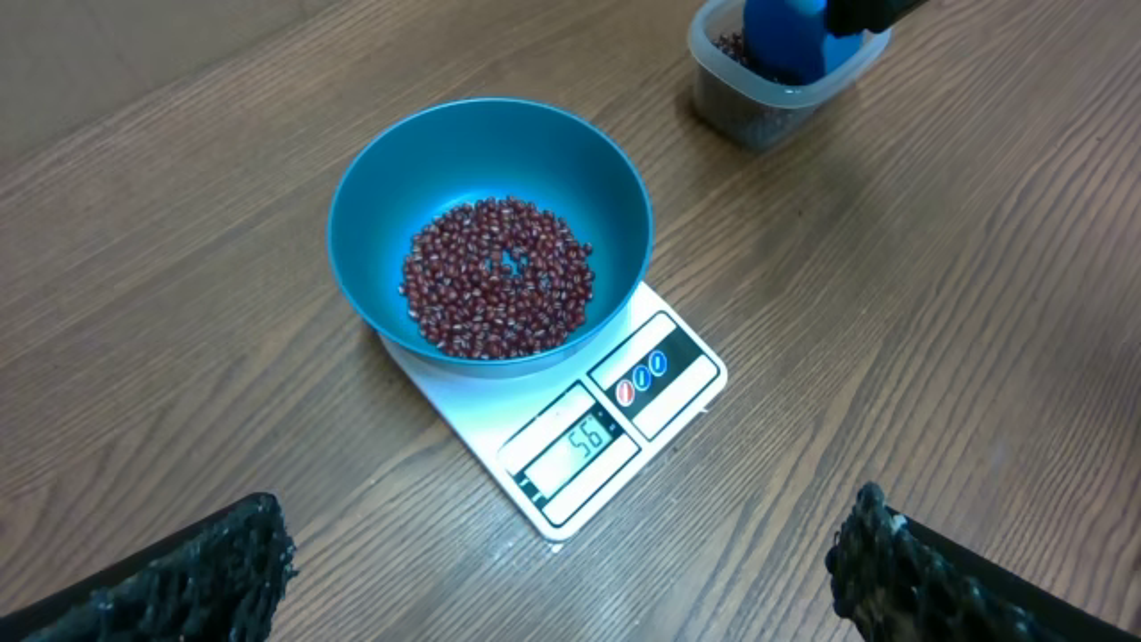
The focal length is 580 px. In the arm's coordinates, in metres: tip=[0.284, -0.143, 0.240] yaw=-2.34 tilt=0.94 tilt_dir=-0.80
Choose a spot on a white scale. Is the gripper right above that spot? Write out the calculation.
White scale: pixel (564, 427)
Where the gripper would land: (546, 597)
Error right in the picture ≈ 0.006 m
Error up in the picture ≈ 0.090 m
Picture right, in the arm's axes = (cos(yaw), sin(yaw)) = (cos(-2.34), sin(-2.34)) = (-0.696, -0.718)
Picture up, in the arm's axes = (-sin(yaw), cos(yaw)) = (0.718, -0.696)
Move = error right · picture right + error up · picture up = 0.006 · (-0.696, -0.718) + 0.090 · (0.718, -0.696) = (0.060, -0.067) m
Goal = tip + move = (0.284, -0.143) + (0.060, -0.067) = (0.344, -0.210) m
Length of the move = √(0.060² + (-0.067)²) = 0.090 m
Lined up (within 0.02 m)? 0.090 ≥ 0.02, so no
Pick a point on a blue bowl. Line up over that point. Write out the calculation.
Blue bowl: pixel (482, 148)
Where the gripper would land: (546, 597)
Error right in the picture ≈ -0.050 m
Error up in the picture ≈ 0.247 m
Picture right, in the arm's axes = (cos(yaw), sin(yaw)) = (cos(-2.34), sin(-2.34)) = (-0.696, -0.718)
Picture up, in the arm's axes = (-sin(yaw), cos(yaw)) = (0.718, -0.696)
Move = error right · picture right + error up · picture up = -0.050 · (-0.696, -0.718) + 0.247 · (0.718, -0.696) = (0.212, -0.136) m
Goal = tip + move = (0.284, -0.143) + (0.212, -0.136) = (0.496, -0.279) m
Length of the move = √(0.212² + (-0.136)²) = 0.252 m
Already lined up (within 0.02 m)? 0.252 ≥ 0.02, so no
